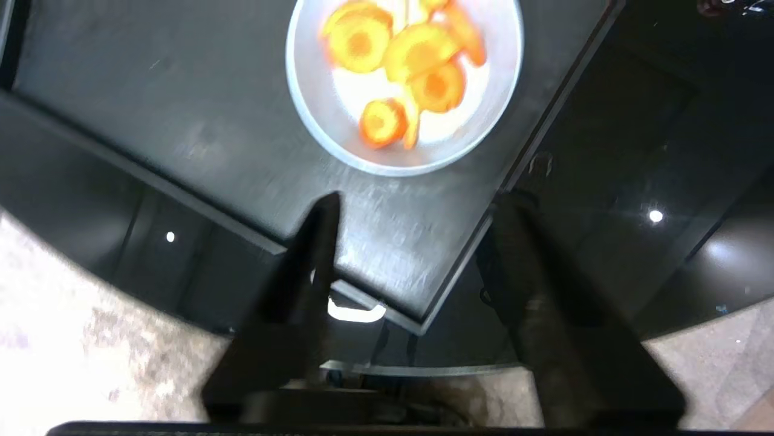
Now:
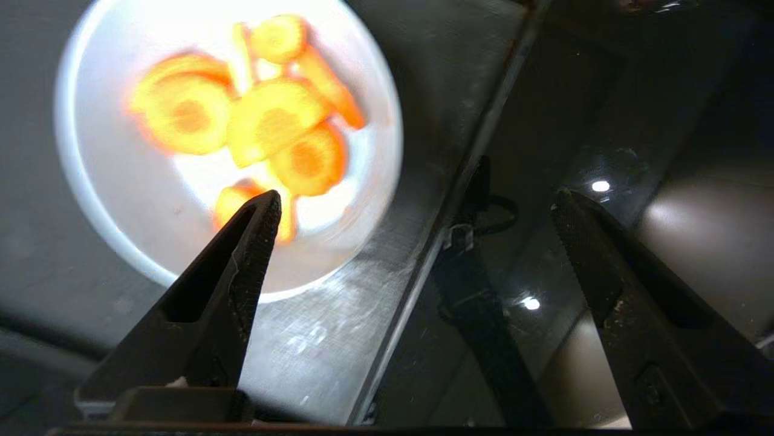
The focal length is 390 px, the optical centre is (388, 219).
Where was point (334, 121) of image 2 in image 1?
[461, 59]
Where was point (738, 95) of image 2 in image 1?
out of view
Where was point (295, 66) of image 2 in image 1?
[437, 16]
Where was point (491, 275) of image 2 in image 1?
[563, 201]
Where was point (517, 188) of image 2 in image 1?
[594, 131]
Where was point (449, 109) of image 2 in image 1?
[550, 61]
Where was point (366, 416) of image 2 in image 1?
[441, 309]
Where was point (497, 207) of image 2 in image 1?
[575, 145]
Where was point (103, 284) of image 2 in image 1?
[261, 171]
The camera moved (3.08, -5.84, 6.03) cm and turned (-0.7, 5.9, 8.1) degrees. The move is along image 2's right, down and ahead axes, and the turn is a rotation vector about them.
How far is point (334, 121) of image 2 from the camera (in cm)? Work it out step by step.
In image 1: (461, 59)
Lens distortion: small
Corrected for the turn = (461, 59) rotated by (0.7, -5.9, -8.1) degrees = (397, 49)
Parallax in y = 49 - 121 = -72 px
Pixels from centre = 49 - 219 = -170 px
Depth = (focal length · move down - pixels from centre · move ahead) / parallax = (390 · (-5.84) - (-170) · 6.03) / (-72) = (-2277.6 - (-1025.1)) / (-72) = -1252.5 / (-72) = 17.4 cm
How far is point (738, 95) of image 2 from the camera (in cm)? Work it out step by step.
In image 1: out of view, so can't triangulate
Estimated depth ≈ 17.9 cm
